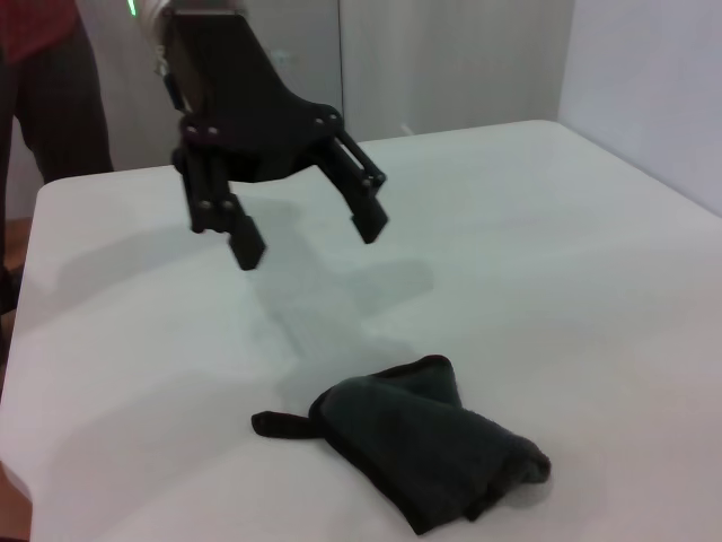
As for point (125,133) and point (665,322), the farther away is point (125,133).
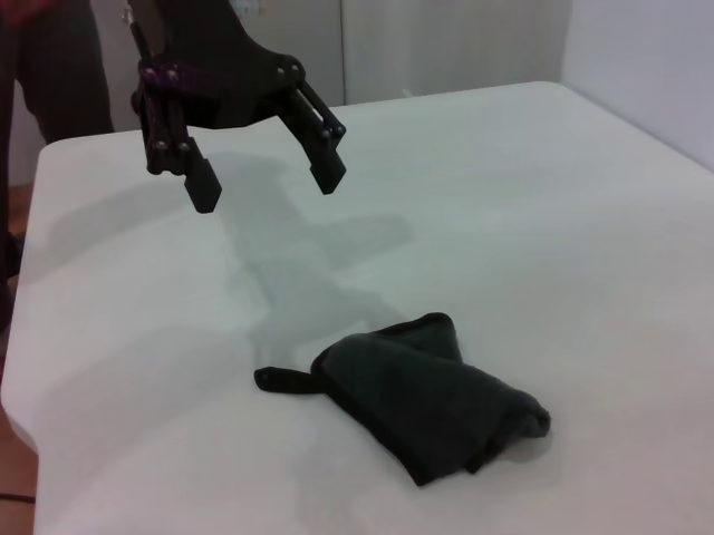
As for point (608,300) and point (326,68), the farther away is point (326,68).
